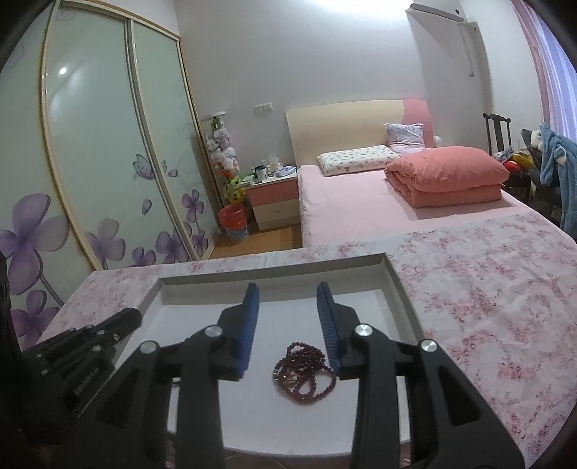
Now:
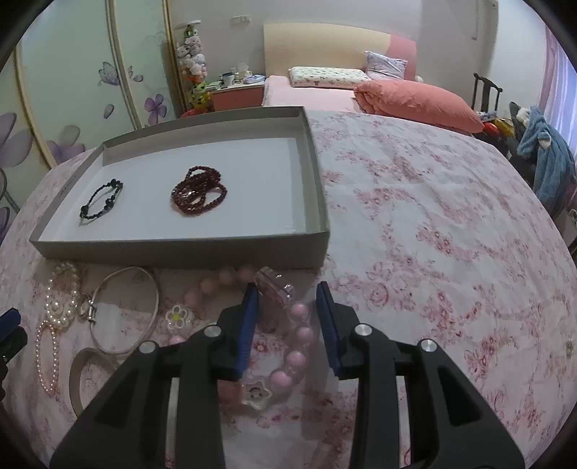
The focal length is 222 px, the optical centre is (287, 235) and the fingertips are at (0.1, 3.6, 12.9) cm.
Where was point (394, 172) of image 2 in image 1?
[474, 310]
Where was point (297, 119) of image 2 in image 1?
[379, 266]
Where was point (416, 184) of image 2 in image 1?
[493, 318]
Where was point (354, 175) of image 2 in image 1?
[444, 329]
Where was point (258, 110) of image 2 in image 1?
[337, 260]
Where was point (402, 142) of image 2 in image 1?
[471, 262]
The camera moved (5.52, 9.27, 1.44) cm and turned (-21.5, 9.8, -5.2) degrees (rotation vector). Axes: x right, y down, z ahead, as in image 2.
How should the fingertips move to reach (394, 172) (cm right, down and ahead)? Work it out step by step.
In image 1: (474, 310)
Lens distortion: too large to triangulate
Depth: about 21.0 cm
Right of the camera: about 11.4 cm
Down from the camera: about -6.7 cm
Offset = (right, down, depth) - fingertips = (11.4, -6.7, 21.0) - (0.1, 3.6, 12.9) = (11.3, -10.3, 8.1) cm
Between the fingers? no
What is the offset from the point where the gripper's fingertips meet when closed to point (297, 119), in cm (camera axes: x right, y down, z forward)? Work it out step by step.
In image 1: (379, 266)
Lens distortion: too large to triangulate
Depth: about 25.0 cm
Right of the camera: about 1.2 cm
Down from the camera: about -14.4 cm
Offset = (right, down, depth) - fingertips = (1.2, -14.4, 25.0) - (0.1, 3.6, 12.9) = (1.1, -18.0, 12.1) cm
Between the fingers? no
